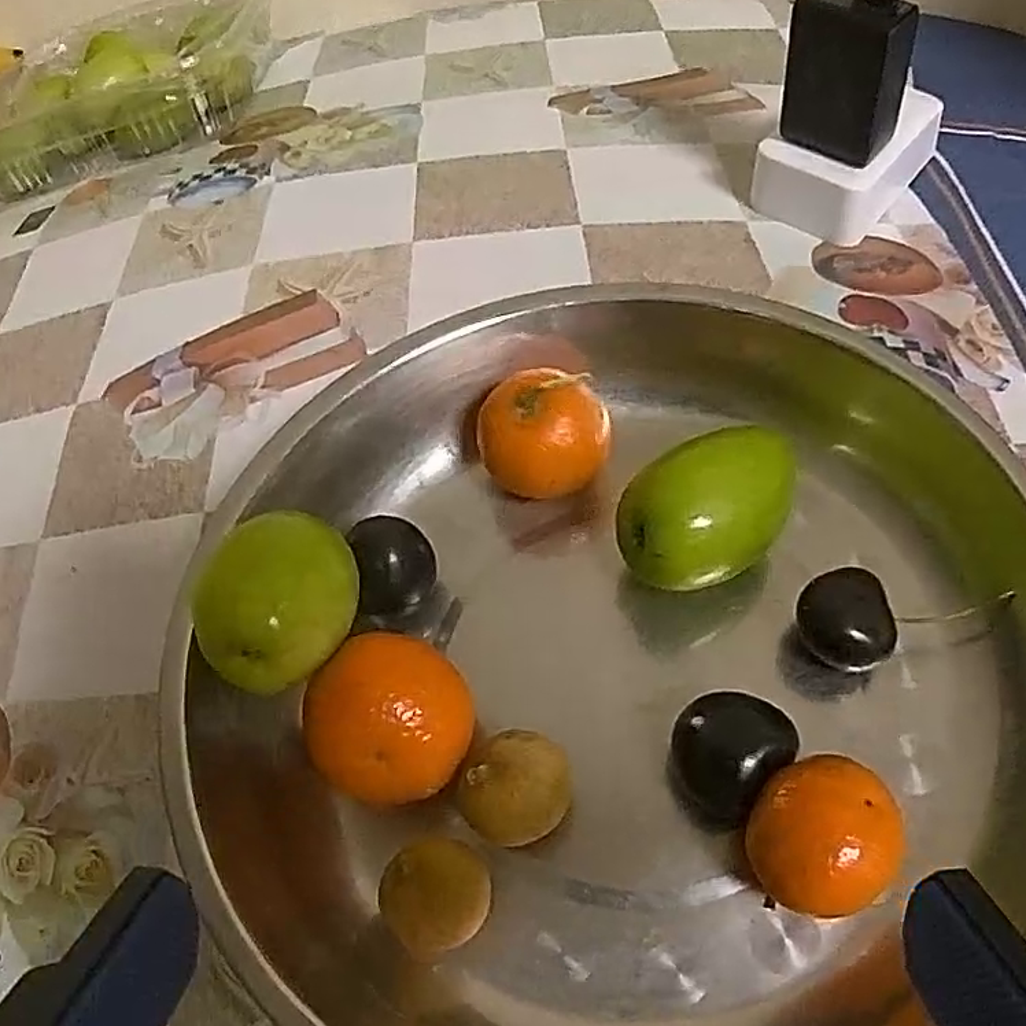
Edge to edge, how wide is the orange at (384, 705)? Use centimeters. Approximately 4 cm.
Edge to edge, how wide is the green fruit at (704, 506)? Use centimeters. Approximately 4 cm.
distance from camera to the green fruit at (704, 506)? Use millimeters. Approximately 204 mm.
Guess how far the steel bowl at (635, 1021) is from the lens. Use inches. Approximately 7 in.
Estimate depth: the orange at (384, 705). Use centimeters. Approximately 18 cm.
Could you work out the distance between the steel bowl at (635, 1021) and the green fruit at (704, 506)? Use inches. Approximately 5 in.
